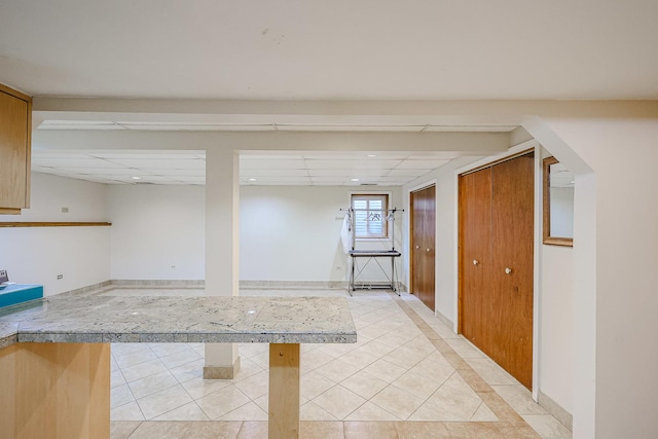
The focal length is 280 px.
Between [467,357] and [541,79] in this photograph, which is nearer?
[541,79]

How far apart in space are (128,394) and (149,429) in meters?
0.65

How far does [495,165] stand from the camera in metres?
2.97

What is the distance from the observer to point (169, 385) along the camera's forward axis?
103 inches

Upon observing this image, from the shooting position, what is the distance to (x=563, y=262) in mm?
2102

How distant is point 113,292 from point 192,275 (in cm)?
148

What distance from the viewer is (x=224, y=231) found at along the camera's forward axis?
260 cm

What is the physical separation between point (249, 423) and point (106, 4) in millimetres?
2524

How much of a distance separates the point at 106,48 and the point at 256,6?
79 cm

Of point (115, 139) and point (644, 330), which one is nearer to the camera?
point (644, 330)

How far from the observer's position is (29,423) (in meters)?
1.32

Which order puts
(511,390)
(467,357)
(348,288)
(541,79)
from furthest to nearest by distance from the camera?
(348,288)
(467,357)
(511,390)
(541,79)

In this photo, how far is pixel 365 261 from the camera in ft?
21.0

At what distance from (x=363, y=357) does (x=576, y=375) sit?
1.91 meters

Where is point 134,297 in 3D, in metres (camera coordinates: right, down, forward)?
(-1.28, 0.52, 1.88)

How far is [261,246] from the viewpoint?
6.37m

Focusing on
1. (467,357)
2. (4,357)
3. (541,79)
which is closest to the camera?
(4,357)

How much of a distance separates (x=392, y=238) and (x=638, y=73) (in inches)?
203

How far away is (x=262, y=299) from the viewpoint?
184 cm

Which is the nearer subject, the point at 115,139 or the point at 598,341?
the point at 598,341

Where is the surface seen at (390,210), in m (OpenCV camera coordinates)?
(1.35, -0.20, 6.27)

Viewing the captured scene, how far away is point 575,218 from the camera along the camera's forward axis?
5.90 ft

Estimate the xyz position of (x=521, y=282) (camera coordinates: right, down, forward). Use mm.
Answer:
(1733, 564, 2559)
